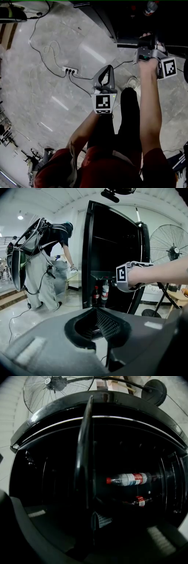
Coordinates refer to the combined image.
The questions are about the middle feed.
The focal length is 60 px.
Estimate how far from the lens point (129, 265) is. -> Approximately 162 mm.
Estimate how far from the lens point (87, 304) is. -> Approximately 250 mm.
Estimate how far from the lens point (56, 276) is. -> Approximately 1108 mm.
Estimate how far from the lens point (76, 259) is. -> Approximately 1423 mm.
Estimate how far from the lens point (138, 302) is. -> Approximately 325 mm.
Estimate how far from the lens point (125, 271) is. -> Approximately 130 mm.
